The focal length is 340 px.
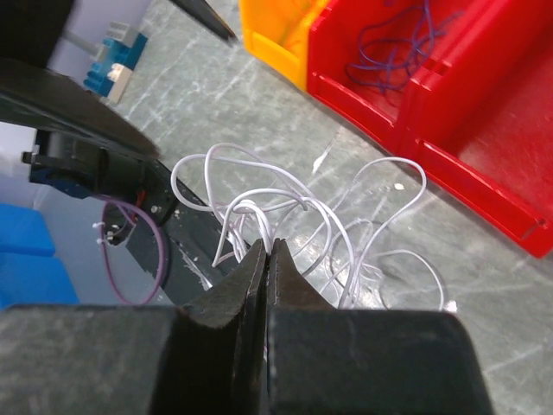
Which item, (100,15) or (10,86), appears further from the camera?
(100,15)

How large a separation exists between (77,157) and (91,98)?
0.279 m

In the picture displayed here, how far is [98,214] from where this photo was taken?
0.551 meters

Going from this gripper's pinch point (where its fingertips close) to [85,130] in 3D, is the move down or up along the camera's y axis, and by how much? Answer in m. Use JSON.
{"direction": "up", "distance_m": 0.050}

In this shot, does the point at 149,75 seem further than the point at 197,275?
Yes

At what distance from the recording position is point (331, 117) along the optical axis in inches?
13.95

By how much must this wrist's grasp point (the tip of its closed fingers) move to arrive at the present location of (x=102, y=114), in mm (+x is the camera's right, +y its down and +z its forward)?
(-80, -61, 8)

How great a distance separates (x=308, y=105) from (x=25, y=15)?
0.875 feet

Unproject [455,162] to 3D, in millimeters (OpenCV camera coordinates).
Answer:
(120, -31, 236)

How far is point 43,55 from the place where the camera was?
0.167m

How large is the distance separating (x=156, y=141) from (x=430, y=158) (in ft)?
1.333

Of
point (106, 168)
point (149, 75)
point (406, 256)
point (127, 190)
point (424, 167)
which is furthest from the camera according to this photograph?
point (149, 75)

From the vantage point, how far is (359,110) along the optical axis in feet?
0.956

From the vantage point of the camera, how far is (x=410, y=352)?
1.22 inches

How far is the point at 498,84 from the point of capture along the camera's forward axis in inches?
10.72

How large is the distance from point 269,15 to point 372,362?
42.4cm

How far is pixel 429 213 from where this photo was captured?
11.09 inches

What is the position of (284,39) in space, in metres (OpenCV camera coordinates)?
(0.001, -0.203, 0.412)

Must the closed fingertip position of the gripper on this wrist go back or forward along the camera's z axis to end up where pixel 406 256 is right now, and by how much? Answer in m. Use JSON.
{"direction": "forward", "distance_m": 0.135}

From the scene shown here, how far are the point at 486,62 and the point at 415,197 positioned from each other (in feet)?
0.370

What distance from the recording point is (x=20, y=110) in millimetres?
132

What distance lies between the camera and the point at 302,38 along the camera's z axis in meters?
0.307

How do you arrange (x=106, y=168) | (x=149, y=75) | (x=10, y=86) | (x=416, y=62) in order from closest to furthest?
(x=10, y=86) < (x=416, y=62) < (x=106, y=168) < (x=149, y=75)

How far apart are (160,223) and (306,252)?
224 millimetres

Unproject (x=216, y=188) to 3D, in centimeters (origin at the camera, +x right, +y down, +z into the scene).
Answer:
(-8.4, -2.2, 42.3)

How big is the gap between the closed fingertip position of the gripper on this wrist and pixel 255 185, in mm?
247

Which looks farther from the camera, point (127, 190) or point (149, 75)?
point (149, 75)
